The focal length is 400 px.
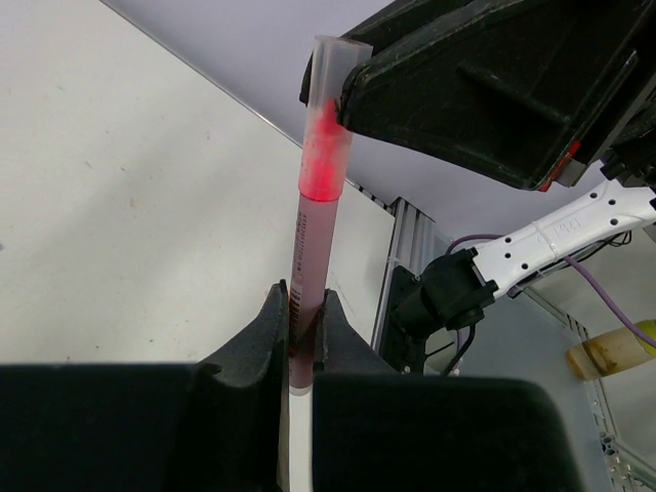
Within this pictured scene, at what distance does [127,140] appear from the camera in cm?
49.2

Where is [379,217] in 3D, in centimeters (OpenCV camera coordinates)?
(9.5, -5.5, 71.8)

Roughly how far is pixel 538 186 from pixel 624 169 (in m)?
0.16

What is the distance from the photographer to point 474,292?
0.47 meters

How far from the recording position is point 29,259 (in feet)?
1.16

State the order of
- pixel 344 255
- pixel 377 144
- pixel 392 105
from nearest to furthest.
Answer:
pixel 392 105, pixel 344 255, pixel 377 144

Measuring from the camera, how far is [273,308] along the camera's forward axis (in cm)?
11.5

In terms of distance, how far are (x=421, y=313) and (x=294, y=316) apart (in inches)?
17.45

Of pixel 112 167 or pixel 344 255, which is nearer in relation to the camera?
pixel 112 167

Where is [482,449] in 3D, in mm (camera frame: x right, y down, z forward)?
(12, 15, 30)

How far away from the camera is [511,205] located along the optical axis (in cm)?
74.6

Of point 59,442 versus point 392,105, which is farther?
point 392,105

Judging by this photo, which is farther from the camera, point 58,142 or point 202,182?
point 202,182

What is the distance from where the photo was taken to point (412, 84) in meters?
0.09

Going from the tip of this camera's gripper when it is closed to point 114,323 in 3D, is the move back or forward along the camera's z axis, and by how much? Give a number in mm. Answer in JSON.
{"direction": "forward", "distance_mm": 217}

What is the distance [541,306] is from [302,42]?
741mm

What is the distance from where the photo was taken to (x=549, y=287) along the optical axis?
36.25 inches

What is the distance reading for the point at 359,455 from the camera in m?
0.03

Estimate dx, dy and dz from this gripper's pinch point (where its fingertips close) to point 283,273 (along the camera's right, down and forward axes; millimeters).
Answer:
(-50, 14, 368)

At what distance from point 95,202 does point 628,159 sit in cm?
46.2

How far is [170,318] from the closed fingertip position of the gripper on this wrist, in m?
0.30

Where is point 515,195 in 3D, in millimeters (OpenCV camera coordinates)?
(345, -98, 731)

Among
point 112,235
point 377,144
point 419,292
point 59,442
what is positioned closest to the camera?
point 59,442

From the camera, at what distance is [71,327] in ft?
1.13

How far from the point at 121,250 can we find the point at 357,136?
1.506 ft

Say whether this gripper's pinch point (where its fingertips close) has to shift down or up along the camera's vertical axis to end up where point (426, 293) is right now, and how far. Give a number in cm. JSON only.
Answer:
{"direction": "down", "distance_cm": 4.0}

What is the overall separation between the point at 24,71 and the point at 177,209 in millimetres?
237
